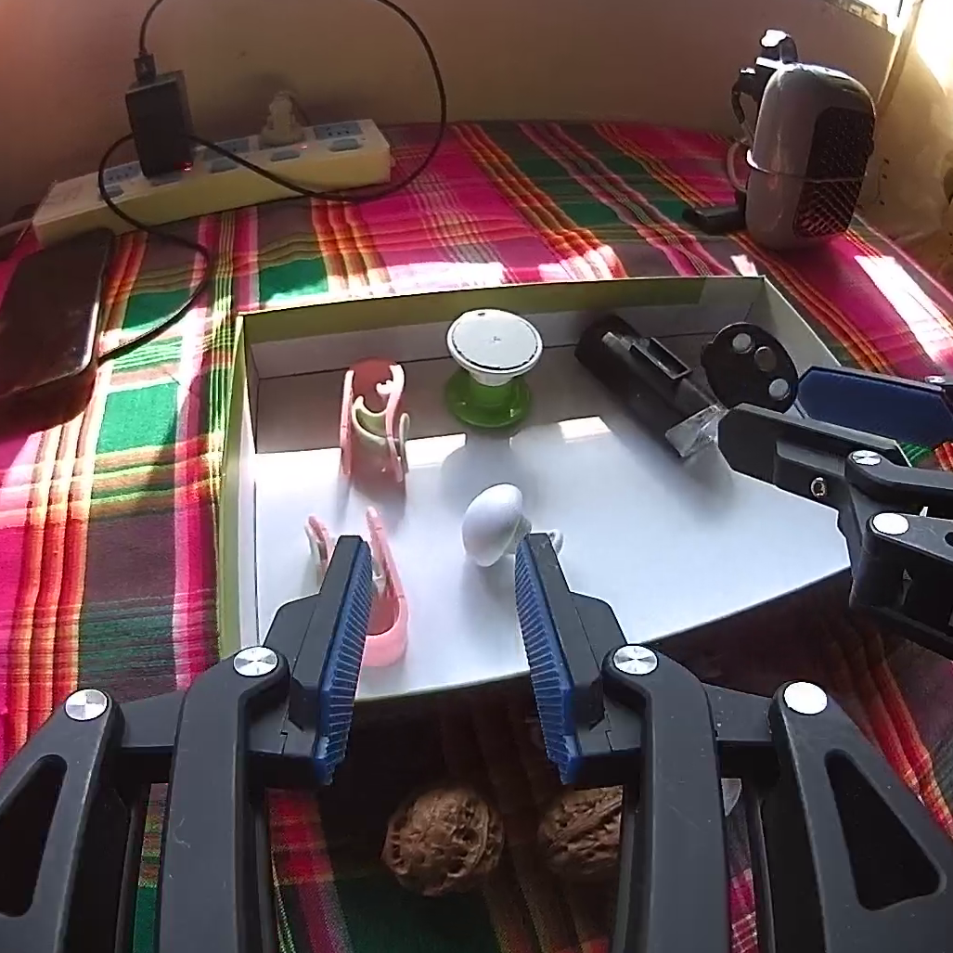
Does nudging the white-and-green suction cup at pixel 493,368 on its right side, as the camera sees it, move it closer or farther, relative to the black oval disc at pixel 753,364?
(a) farther
(b) closer
a
Moving leftward in the image from the white-and-green suction cup at pixel 493,368, is the gripper heading toward or away from the dark phone at pixel 47,331?
(a) away from
(b) toward
b
In a swap of the white hook at pixel 495,523 and the power strip at pixel 329,164, is the power strip at pixel 329,164's trip across the image toward the right or left?
(a) left
(b) right
b
Which word wrongly describes where the shallow white box lid at pixel 674,537 is relative to the power strip at pixel 329,164, right or left?
(a) left
(b) right
a
To set a cup at the far left of the pair in the image, next to which object should it go, the shallow white box lid at pixel 674,537 or the white hook at pixel 495,523?
(a) the shallow white box lid
(b) the white hook
b
On which side should I place a label so it stays clear of the small heater at pixel 808,155, right or left?
(a) left
(b) right
a
